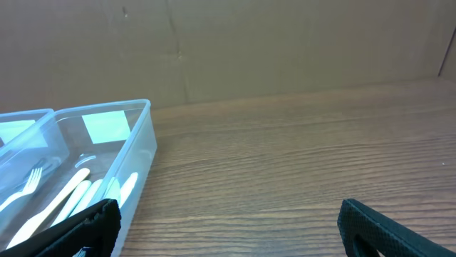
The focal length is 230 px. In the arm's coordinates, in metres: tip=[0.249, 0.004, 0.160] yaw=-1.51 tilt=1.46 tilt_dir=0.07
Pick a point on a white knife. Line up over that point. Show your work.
White knife: at (26, 231)
Spot straight below the gripper: below the picture
Gap right in the picture ≈ -0.289 m
Gap up in the picture ≈ 0.127 m
Picture right, in the arm's axes = (cos(yaw), sin(yaw)) = (cos(-1.51), sin(-1.51)) = (0.061, -0.998)
Picture up, in the arm's axes = (-sin(yaw), cos(yaw)) = (0.998, 0.061)
Move = gap right × picture right + gap up × picture up = -0.289 × (0.061, -0.998) + 0.127 × (0.998, 0.061) = (0.109, 0.296) m
Target = tip + move = (0.249, 0.004) + (0.109, 0.296) = (0.358, 0.300) m
Length of the move = √(0.109² + 0.296²) = 0.315 m
Already lined up (within 0.02 m)? 0.315 ≥ 0.02, so no
